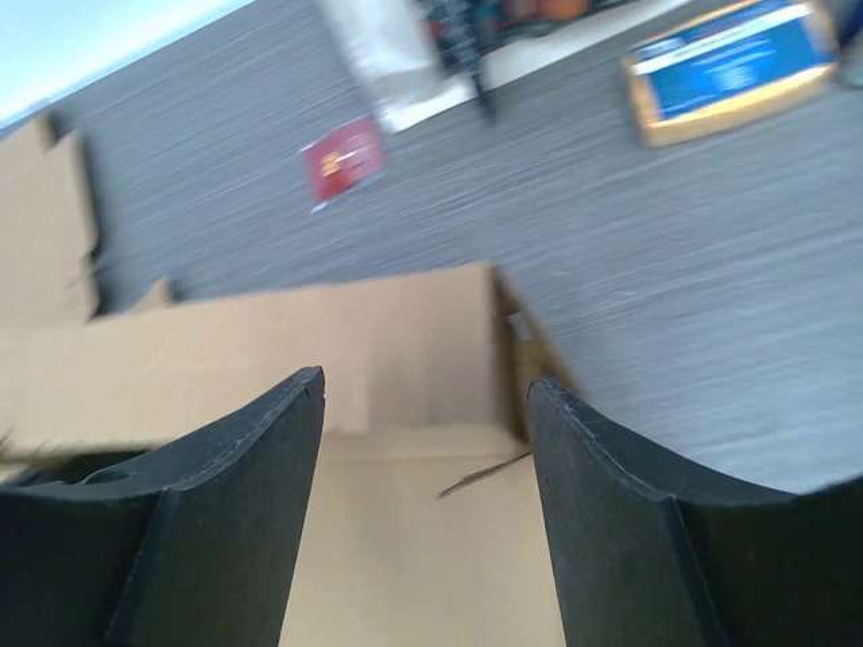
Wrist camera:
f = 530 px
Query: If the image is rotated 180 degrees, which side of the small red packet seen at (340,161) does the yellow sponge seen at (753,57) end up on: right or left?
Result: left
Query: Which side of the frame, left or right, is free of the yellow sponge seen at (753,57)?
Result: left
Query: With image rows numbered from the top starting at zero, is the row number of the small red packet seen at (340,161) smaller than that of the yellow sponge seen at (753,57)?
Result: no
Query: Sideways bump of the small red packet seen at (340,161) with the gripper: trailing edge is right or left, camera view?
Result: right
